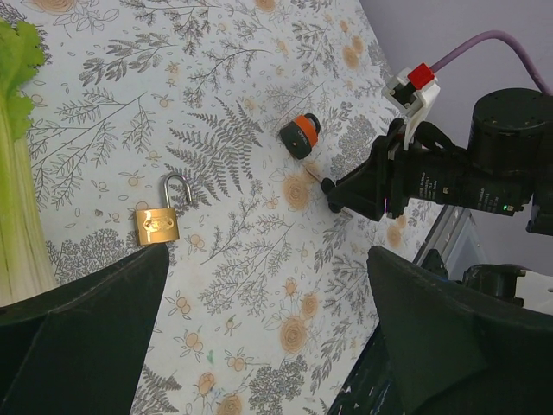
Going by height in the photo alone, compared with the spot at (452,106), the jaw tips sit lower.
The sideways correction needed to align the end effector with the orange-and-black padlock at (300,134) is 4 centimeters to the right.
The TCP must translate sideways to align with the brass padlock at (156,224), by 10 centimeters to the left.
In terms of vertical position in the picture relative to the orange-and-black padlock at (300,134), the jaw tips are further down.
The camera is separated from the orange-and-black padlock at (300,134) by 42 centimeters.
